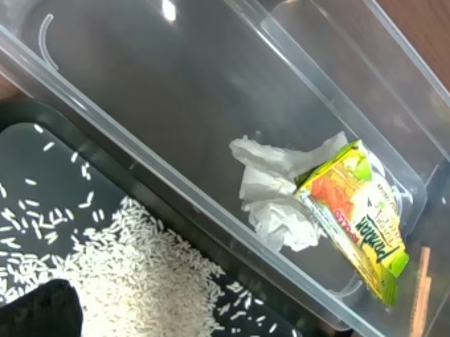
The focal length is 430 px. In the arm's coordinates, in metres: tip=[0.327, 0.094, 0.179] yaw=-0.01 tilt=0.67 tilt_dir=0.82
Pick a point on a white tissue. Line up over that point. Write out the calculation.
White tissue: at (285, 227)
Spot straight below the gripper: (123, 209)
Error right in the image ≈ 0.089 m
Error up in the image ≈ -0.011 m
Image right, in the arm's axes = (cos(yaw), sin(yaw)) = (cos(-0.01), sin(-0.01)) = (1.000, -0.010)
Image up, in the arm's axes = (-sin(yaw), cos(yaw)) = (0.010, 1.000)
Move = error right × image right + error up × image up = 0.089 × (1.000, -0.010) + (-0.011) × (0.010, 1.000) = (0.089, -0.012) m
New position = tip + move = (0.327, 0.094) + (0.089, -0.012) = (0.416, 0.082) m
Length of the move = √(0.089² + (-0.012)²) = 0.090 m
Lined up to begin with (within 0.02 m)? 0.090 ≥ 0.02, so no
